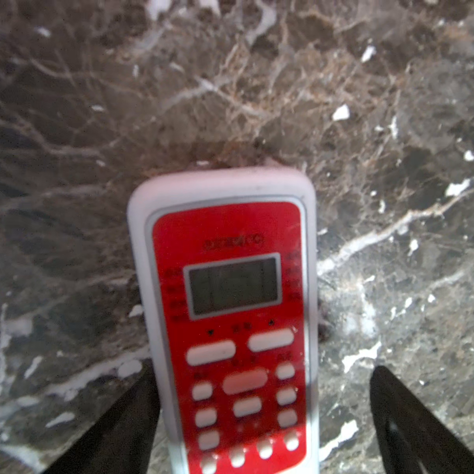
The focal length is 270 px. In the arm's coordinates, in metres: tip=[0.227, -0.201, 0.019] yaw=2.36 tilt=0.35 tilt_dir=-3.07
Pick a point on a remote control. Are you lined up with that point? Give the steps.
Remote control: at (226, 312)
Spot straight below the gripper: (260, 382)
Offset right in the picture ~ -0.012 m
Offset up in the picture ~ 0.030 m
Picture right, in the arm's axes = (cos(yaw), sin(yaw)) = (cos(2.36), sin(2.36)) = (-0.710, 0.704)
Picture up, in the arm's axes = (-sin(yaw), cos(yaw)) = (-0.704, -0.710)
Move = offset right * picture right + offset up * picture up = -0.012 * (-0.710, 0.704) + 0.030 * (-0.704, -0.710) = (-0.013, -0.030) m
New position = tip + move = (0.227, -0.201) + (-0.013, -0.030) = (0.214, -0.231) m
Length of the move = sqrt((-0.013)**2 + (-0.030)**2) = 0.033 m
Lined up (within 0.02 m)? 0.033 >= 0.02, so no
